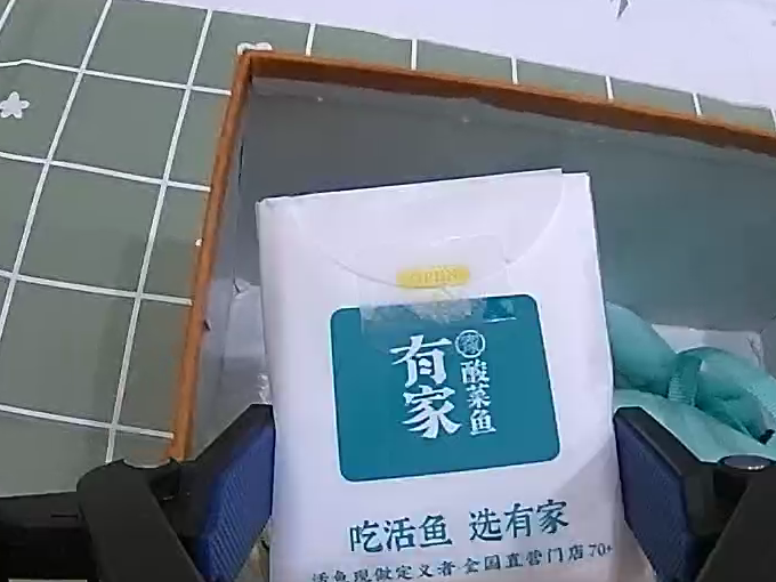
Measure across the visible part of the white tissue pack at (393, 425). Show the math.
Real span ≈ 5.3 cm
Edge pixels: (277, 432), (609, 414)
Apparent span = sqrt((609 - 277)^2 + (432 - 414)^2) = 332 px
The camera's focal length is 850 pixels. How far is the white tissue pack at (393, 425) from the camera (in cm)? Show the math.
Depth = focal length * real span / apparent span = 850 * 5.3 / 332 = 13.6 cm
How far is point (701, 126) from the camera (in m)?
0.221
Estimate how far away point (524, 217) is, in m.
0.145
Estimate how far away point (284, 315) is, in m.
0.136
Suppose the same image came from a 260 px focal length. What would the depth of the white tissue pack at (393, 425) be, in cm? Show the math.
Depth = focal length * real span / apparent span = 260 * 5.3 / 332 = 4.2 cm
